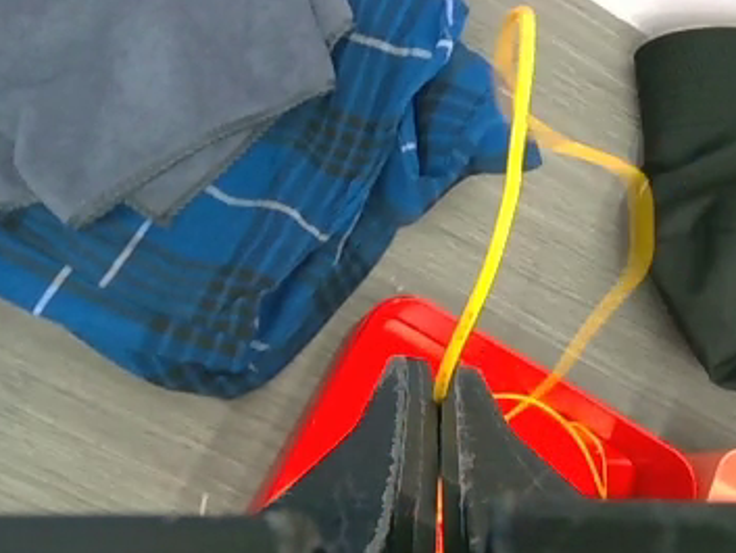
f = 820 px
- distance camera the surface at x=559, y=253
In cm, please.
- Approximately 45.9 centimeters.
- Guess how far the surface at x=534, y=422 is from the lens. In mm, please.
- Approximately 430 millimeters.
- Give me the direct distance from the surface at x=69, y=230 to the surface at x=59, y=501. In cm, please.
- Approximately 12.2 centimeters.
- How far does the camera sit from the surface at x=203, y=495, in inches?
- Approximately 15.4 inches.
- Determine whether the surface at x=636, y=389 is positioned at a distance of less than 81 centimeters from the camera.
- Yes.
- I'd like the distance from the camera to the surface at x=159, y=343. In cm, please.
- Approximately 36.4 centimeters.
